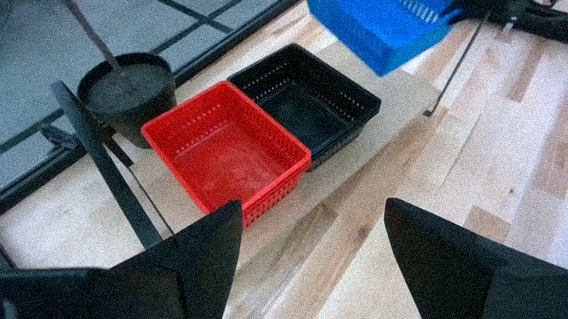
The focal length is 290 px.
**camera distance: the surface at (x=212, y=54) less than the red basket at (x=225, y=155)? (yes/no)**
no

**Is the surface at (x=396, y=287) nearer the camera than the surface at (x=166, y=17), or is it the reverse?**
the surface at (x=396, y=287)

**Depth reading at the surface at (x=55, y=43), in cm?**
203.4 cm

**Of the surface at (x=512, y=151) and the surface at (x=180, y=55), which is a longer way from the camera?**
the surface at (x=180, y=55)

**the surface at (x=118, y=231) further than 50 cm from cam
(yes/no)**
no

